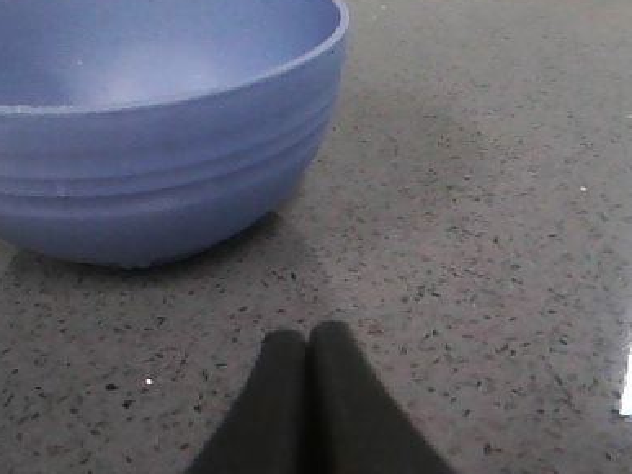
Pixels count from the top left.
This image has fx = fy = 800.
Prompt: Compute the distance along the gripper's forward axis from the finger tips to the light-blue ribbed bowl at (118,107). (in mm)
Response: 92 millimetres.

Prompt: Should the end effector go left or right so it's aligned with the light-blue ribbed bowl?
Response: Left.

